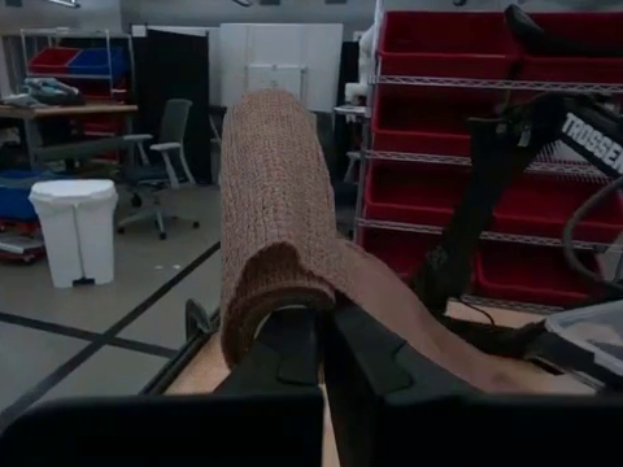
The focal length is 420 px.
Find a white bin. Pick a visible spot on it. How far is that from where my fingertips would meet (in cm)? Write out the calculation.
Where the fingertips would meet: at (324, 310), depth ≈ 11.0 cm
White bin: at (77, 226), depth ≈ 248.3 cm
Forward = object depth − fingertip depth = 248.3 − 11.0 = 237.3 cm
Right of the fingertips ≈ -124.8 cm
Down from the fingertips ≈ -8.4 cm
Straight-line distance = √(forward² + right² + down²) = √(237.3² + (-124.8)² + (-8.4)²) = 268.2 cm
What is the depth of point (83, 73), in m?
4.711
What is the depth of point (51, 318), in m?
2.273
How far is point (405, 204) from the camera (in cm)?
204.8
